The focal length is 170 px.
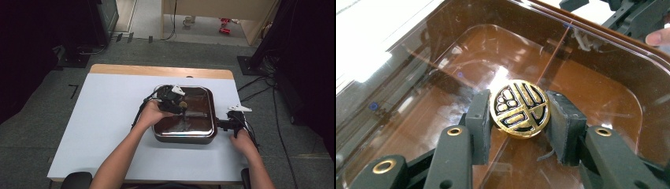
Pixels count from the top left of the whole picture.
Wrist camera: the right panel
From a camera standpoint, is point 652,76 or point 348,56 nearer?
point 652,76

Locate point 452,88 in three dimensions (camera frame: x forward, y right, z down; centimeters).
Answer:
(18.5, -5.5, -0.7)

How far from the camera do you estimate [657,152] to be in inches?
6.16

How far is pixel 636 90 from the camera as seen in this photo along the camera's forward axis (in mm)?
197

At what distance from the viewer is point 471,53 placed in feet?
0.717

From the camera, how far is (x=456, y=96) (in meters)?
0.190

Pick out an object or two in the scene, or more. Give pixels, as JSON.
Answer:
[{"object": "glass lid", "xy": [434, 51]}]

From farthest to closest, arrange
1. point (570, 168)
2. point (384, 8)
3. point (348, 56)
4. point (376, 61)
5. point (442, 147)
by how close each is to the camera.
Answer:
point (384, 8) → point (348, 56) → point (570, 168) → point (376, 61) → point (442, 147)

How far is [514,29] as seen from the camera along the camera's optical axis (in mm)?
233

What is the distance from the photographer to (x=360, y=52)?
21.5 cm

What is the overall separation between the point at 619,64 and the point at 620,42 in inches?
1.09

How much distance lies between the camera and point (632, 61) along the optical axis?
0.588ft

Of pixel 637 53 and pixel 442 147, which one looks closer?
pixel 442 147

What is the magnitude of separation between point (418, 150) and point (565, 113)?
146 mm

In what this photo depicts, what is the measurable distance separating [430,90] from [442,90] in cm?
1.2

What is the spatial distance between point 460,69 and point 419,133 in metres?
0.085

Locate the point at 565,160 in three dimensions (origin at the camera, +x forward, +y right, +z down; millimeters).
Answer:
(79, 29, 30)

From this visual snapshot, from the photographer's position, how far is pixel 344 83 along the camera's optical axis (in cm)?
13.1
